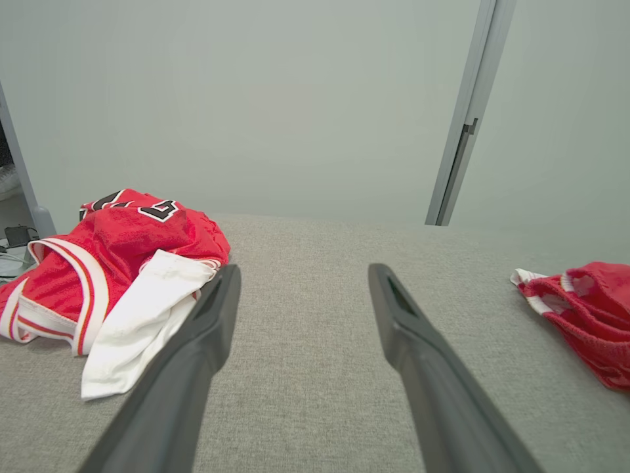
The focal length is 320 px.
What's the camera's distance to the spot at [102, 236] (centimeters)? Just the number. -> 26.0
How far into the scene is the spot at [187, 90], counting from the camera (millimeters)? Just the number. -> 653
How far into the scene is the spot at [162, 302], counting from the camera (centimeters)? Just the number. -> 24.1
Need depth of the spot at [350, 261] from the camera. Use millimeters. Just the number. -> 370
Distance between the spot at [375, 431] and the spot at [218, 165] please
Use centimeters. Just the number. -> 65.0
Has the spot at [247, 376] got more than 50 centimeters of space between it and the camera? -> no
